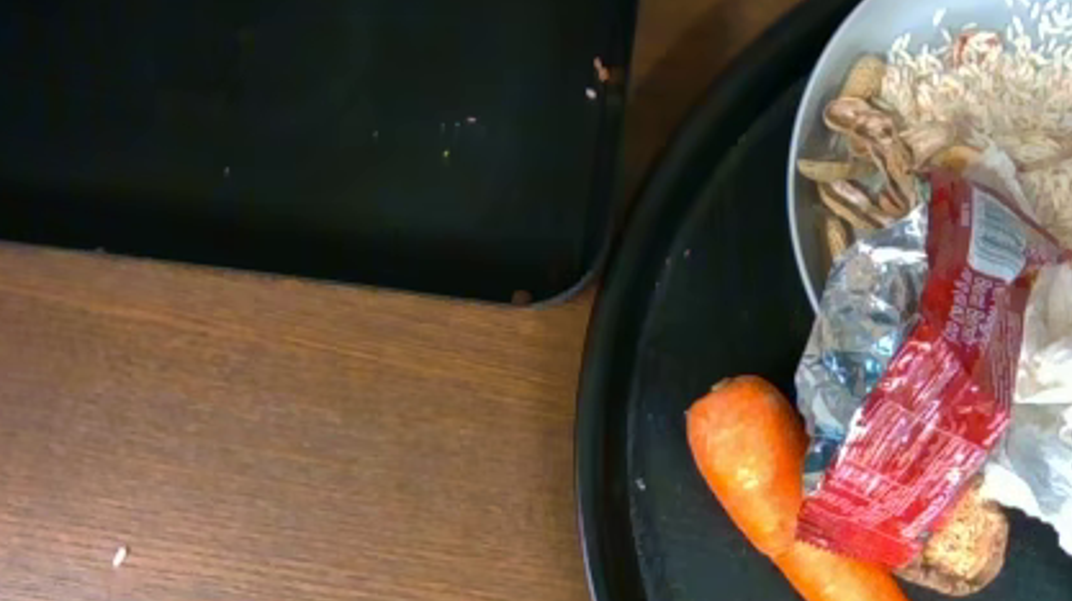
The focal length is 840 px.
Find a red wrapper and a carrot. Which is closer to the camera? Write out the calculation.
Red wrapper: at (929, 422), depth ≈ 21.0 cm
Carrot: at (746, 440), depth ≈ 23.5 cm
Comparison: 21.0 < 23.5
Closer to the camera: red wrapper
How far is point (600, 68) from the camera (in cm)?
28.2
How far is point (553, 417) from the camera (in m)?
0.268
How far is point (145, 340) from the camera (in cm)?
26.7
